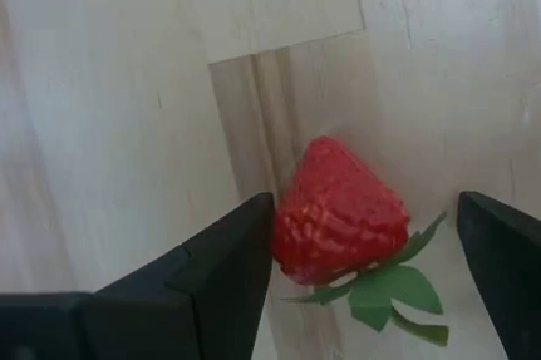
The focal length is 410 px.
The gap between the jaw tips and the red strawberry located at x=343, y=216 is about 0.7in.
